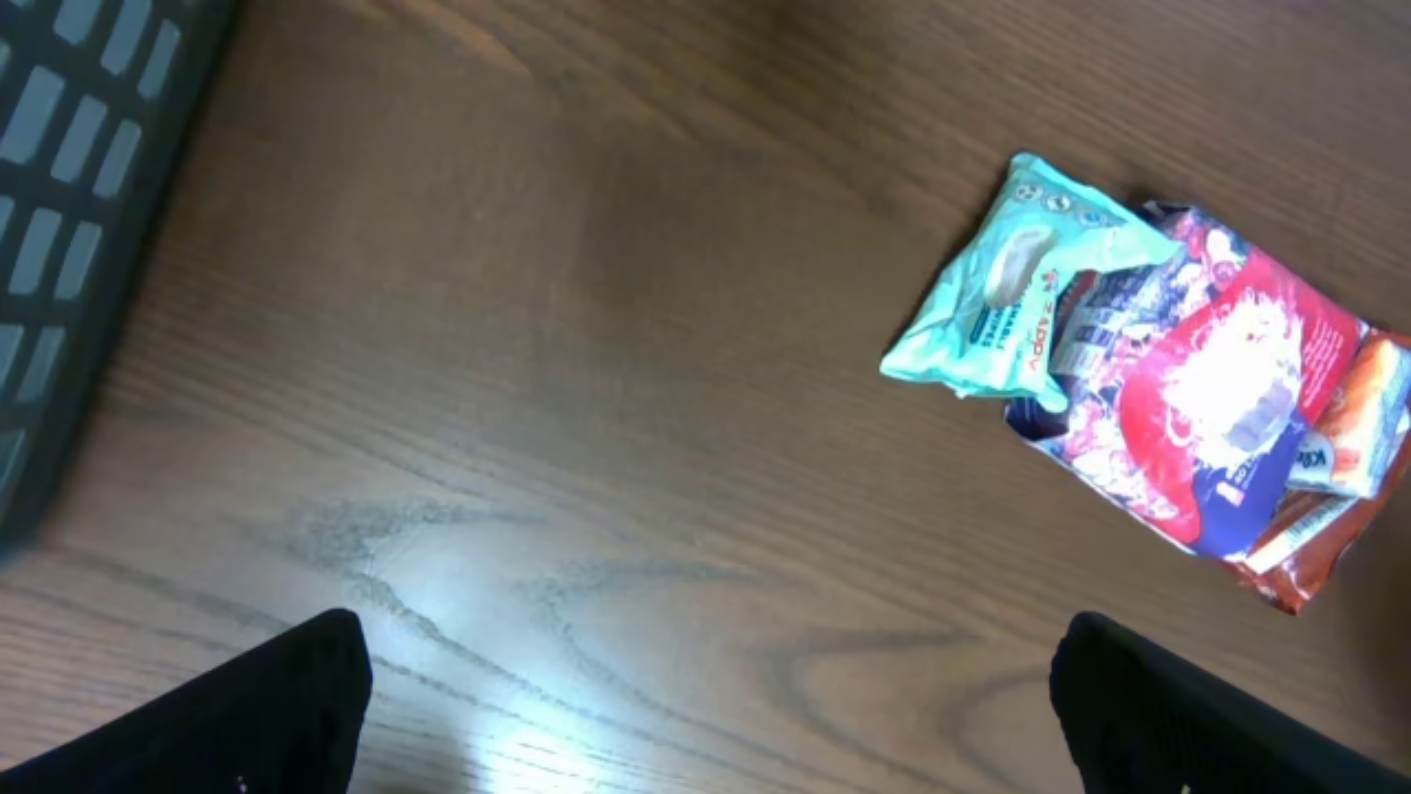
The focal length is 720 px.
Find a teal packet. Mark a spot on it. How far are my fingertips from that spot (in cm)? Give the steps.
Where the fingertips would meet: at (702, 652), depth ≈ 9.5 cm
Teal packet: at (973, 345), depth ≈ 31.5 cm
Forward = object depth - fingertip depth = 31.5 - 9.5 = 22.0 cm
Right of the fingertips ≈ 11.7 cm
Down from the fingertips ≈ -5.7 cm
Distance = √(forward² + right² + down²) = √(22.0² + 11.7² + (-5.7)²) = 25.6 cm
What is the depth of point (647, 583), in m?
0.328
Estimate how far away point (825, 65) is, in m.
0.336
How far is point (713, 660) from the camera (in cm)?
33.5
